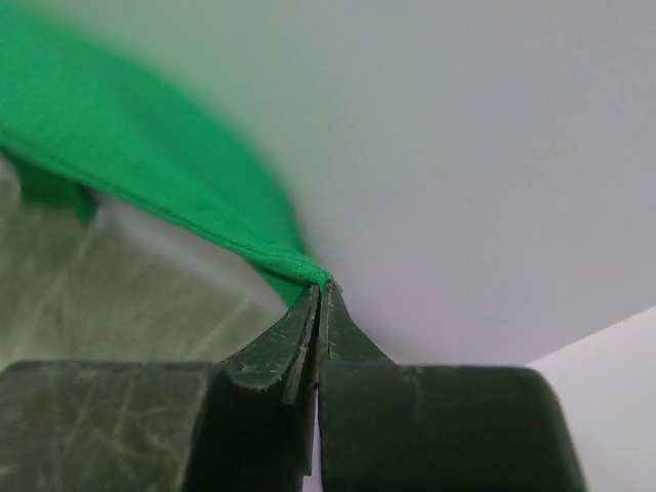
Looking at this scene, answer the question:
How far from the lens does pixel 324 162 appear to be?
40.1 cm

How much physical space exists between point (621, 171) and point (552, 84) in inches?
3.69

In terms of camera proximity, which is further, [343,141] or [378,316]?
[378,316]

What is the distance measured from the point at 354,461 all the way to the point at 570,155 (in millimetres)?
358

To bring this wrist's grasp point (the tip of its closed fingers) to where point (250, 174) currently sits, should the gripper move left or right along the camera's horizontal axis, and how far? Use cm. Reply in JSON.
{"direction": "left", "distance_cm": 5.7}

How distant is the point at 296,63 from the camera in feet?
1.116

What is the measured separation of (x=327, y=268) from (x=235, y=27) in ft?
0.940

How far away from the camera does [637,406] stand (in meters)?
0.353

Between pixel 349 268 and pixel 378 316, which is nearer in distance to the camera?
pixel 349 268

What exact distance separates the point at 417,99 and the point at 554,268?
0.219 metres

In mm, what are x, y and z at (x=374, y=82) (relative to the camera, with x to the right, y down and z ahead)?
(32, -133, 331)

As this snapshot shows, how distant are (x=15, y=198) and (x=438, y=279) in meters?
0.602

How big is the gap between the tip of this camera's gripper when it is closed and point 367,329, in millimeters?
450

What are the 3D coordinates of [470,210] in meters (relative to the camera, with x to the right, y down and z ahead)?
(0.130, -0.032, 0.387)

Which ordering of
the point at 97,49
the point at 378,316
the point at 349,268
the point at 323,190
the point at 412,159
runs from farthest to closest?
the point at 378,316 > the point at 349,268 > the point at 323,190 > the point at 412,159 > the point at 97,49

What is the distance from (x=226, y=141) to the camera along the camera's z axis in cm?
28.6

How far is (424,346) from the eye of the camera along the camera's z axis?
566 mm

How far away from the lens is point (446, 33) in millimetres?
291

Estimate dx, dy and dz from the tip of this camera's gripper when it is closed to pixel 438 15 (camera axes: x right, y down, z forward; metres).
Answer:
(0.078, -0.181, 0.136)

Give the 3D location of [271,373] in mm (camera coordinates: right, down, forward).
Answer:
(-12, 23, 73)

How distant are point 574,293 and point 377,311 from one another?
23.5 cm

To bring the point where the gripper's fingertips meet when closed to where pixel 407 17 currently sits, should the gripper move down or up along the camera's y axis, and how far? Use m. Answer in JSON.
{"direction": "up", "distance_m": 0.184}

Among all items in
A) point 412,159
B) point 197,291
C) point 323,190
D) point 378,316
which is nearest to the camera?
point 412,159

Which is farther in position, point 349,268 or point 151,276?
point 151,276

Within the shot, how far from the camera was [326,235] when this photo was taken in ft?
1.546

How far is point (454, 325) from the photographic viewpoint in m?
0.514

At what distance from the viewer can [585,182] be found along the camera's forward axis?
0.332 m
